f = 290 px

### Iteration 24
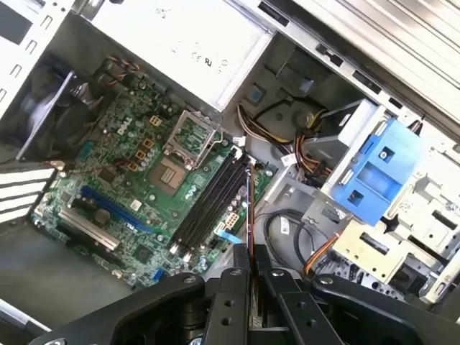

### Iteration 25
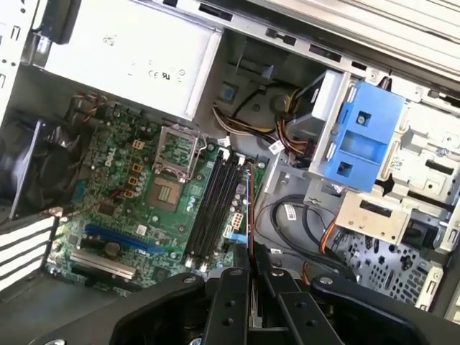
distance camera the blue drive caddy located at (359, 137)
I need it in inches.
9.1
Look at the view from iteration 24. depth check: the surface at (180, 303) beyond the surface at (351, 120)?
Nope
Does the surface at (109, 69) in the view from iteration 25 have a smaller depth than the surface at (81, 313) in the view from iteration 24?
Yep
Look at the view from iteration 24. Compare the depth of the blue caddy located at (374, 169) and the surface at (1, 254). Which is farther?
surface at (1, 254)
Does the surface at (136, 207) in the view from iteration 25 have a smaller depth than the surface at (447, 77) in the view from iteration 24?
Nope
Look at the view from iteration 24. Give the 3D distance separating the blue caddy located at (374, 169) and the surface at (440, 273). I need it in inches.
4.3
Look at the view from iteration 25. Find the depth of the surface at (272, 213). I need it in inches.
15.5
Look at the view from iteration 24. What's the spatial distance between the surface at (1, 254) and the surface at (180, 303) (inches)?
12.5
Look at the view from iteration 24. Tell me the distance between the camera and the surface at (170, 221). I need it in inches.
15.2
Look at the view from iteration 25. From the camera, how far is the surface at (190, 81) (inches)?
9.2
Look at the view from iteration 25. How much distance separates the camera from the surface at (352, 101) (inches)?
9.1
